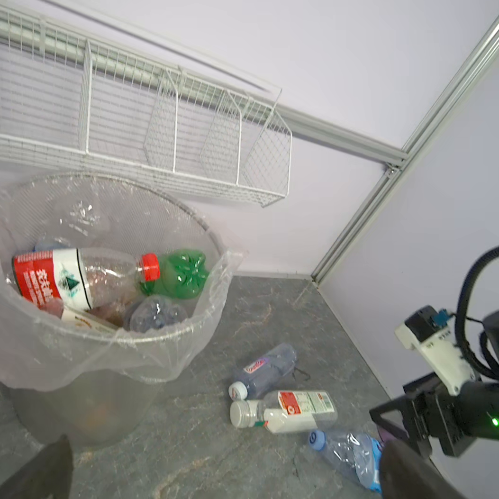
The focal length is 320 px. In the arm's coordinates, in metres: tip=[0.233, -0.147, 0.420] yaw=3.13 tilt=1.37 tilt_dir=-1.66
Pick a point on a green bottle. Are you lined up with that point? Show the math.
Green bottle: pixel (181, 265)
Spot straight below the gripper: below the picture
Error right in the picture ≈ 0.015 m
Error up in the picture ≈ 0.274 m
Picture right, in the arm's axes = (cos(yaw), sin(yaw)) = (cos(3.13), sin(3.13)) = (-1.000, 0.012)
Picture up, in the arm's axes = (-sin(yaw), cos(yaw)) = (-0.012, -1.000)
Move = error right × picture right + error up × picture up = 0.015 × (-1.000, 0.012) + 0.274 × (-0.012, -1.000) = (-0.018, -0.274) m
Target = tip + move = (0.233, -0.147) + (-0.018, -0.274) = (0.215, -0.421) m
Length of the move = √((-0.018)² + (-0.274)²) = 0.275 m
Lined up (within 0.02 m)? 0.275 ≥ 0.02, so no
